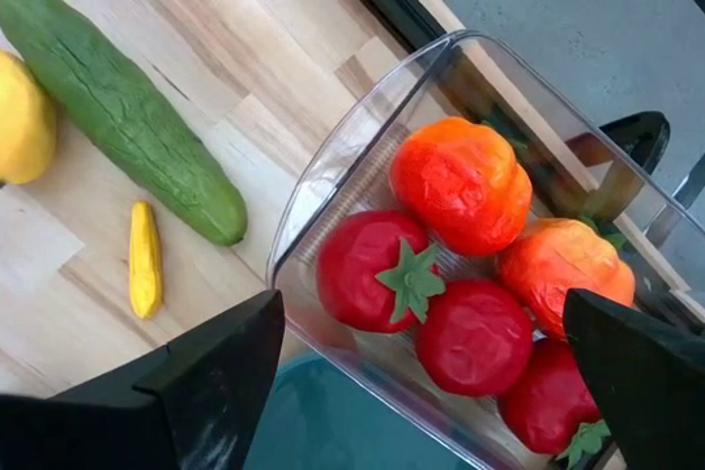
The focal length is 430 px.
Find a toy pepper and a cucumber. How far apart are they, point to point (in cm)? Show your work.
Toy pepper: pixel (460, 178), depth ≈ 21.1 cm
Cucumber: pixel (94, 80), depth ≈ 21.3 cm
Difference in the image plane ≈ 19.0 cm
Depth difference = 21.3 − 21.1 = 0.2 cm
Total distance = √(difference in the image plane² + depth difference²) = √(19.0² + 0.2²) = 19.0 cm
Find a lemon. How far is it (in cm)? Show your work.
Location: (7, 105)
Edge pixels: (9, 54), (9, 182)
Apparent span = 182 − 54 = 128 px
True span ≈ 6.3 cm
Distance = focal length × true span / apparent span = 430 × 6.3 / 128 = 21.2 cm
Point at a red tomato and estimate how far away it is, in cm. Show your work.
Location: (477, 330)
Edge pixels: (454, 392), (496, 284)
Apparent span = √((496 − 454)² + (392 − 284)²) = 116 px
True span ≈ 6.4 cm
Distance = focal length × true span / apparent span = 430 × 6.4 / 116 = 23.7 cm
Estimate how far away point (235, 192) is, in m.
0.23
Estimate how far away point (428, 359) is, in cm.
23.6
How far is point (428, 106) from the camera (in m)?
0.29
